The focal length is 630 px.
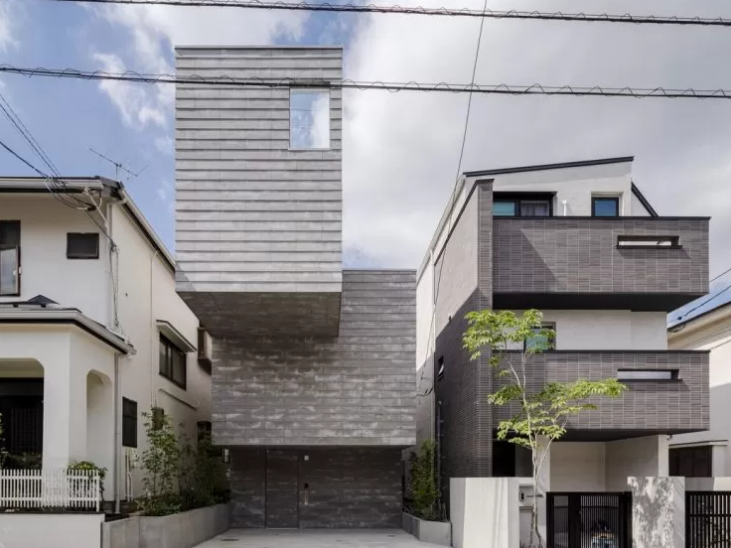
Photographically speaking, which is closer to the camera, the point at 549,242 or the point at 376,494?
the point at 549,242

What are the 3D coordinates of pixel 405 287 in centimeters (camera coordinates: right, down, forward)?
(96, 33, 1520)

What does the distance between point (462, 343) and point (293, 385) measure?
4.07 metres

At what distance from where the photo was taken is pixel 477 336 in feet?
35.9

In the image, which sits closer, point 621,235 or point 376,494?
point 621,235

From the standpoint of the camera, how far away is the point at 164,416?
14.1 meters

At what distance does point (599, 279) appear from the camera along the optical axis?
1392 cm

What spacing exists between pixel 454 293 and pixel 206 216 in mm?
7051

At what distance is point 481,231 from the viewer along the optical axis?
1342 centimetres

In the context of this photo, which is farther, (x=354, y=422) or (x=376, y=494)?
(x=376, y=494)

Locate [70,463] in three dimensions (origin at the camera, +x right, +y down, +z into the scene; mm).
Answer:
(-4794, 3068, 9796)

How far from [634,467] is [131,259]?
1247 cm

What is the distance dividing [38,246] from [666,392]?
43.9ft

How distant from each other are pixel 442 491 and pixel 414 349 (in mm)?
3998

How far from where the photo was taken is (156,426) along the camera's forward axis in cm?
1296

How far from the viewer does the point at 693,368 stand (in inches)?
527

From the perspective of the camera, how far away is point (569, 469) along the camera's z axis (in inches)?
605

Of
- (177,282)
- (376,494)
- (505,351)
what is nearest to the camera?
(177,282)

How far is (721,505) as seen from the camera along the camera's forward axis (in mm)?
10358

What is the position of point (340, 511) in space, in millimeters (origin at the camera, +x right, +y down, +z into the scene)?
(-710, 6616, 17174)

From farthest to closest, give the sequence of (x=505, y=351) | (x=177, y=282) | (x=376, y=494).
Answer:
(x=376, y=494) > (x=505, y=351) > (x=177, y=282)

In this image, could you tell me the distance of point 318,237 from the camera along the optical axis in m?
11.5

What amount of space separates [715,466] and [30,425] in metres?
17.0
